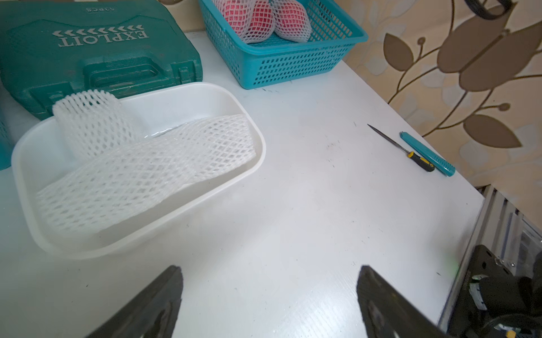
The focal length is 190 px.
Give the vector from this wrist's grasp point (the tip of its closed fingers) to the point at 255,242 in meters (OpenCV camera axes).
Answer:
(-0.020, 0.048, 0.170)

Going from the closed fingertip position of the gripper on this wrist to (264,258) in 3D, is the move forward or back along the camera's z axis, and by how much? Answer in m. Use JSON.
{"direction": "forward", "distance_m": 0.163}

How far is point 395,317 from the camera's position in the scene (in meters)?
0.067

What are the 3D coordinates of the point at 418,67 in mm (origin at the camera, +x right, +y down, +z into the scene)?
(396, -252, 504)

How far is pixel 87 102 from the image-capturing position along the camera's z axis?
0.191m

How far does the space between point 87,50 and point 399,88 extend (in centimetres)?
70.6

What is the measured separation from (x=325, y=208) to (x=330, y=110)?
0.770 ft

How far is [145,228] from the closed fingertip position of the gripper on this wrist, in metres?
0.151

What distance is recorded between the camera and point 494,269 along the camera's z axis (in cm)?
34.5

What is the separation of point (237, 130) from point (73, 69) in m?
0.231

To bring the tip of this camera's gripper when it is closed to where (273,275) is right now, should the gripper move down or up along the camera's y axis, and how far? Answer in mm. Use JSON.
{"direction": "down", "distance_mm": 84}

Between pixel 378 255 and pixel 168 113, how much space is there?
1.282 feet

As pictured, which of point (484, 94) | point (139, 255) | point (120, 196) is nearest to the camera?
point (120, 196)

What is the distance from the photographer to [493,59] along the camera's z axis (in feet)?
1.334

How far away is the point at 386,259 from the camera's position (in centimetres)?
30.7

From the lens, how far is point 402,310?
6.6 centimetres

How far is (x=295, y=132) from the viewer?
0.385 m

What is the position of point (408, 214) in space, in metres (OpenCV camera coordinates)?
(0.267, 0.084, 0.364)

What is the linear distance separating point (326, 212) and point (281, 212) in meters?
0.079

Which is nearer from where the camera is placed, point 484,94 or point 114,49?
point 114,49

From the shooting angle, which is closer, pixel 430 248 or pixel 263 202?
pixel 263 202

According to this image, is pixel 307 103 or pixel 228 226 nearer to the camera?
pixel 228 226

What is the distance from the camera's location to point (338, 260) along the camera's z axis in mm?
285

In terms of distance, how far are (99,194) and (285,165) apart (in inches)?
9.86

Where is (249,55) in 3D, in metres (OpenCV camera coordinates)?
(-0.035, -0.175, 0.315)

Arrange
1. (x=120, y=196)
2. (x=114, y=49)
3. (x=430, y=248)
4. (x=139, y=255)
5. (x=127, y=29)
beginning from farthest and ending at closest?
1. (x=430, y=248)
2. (x=127, y=29)
3. (x=114, y=49)
4. (x=139, y=255)
5. (x=120, y=196)

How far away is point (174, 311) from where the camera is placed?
0.088 m
